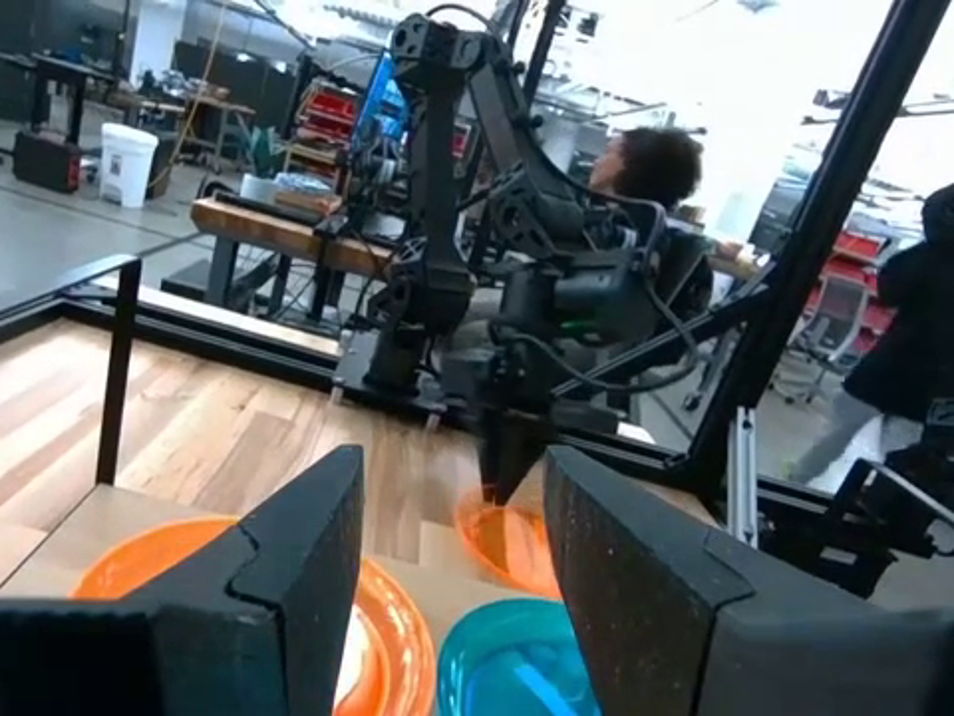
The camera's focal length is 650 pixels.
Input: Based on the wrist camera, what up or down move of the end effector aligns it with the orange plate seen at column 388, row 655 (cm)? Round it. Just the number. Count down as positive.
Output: +18
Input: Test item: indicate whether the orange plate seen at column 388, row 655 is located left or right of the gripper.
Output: left
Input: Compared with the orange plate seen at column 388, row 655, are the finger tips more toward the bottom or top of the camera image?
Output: top
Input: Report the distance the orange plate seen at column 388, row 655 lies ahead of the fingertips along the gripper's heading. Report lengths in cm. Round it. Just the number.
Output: 14
